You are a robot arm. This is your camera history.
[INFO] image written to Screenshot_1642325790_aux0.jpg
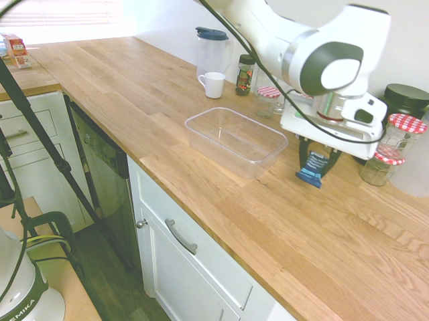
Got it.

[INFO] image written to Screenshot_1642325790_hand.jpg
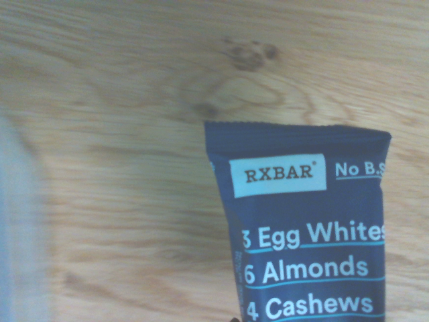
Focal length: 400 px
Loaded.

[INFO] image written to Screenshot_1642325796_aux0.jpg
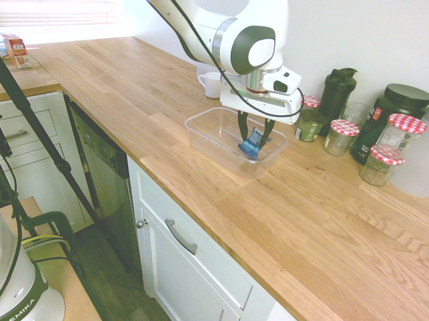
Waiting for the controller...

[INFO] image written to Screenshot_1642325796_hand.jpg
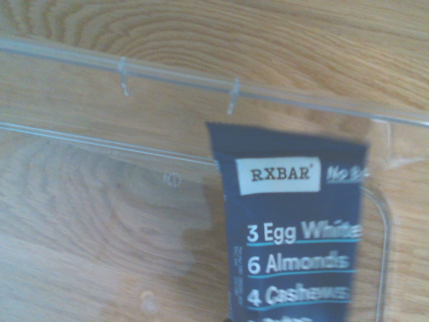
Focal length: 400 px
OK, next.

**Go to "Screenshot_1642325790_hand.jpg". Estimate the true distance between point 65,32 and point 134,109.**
5.4 centimeters

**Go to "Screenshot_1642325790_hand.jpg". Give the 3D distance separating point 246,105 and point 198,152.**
3.6 centimeters

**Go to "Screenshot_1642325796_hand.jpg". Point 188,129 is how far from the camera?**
22.2 centimeters

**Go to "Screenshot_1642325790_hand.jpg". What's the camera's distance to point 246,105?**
22.0 centimeters

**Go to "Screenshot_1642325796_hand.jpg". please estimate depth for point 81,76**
22.3 centimeters

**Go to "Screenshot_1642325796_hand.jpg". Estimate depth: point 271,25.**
23.0 centimeters

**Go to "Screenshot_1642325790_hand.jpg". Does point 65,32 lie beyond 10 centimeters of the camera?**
yes

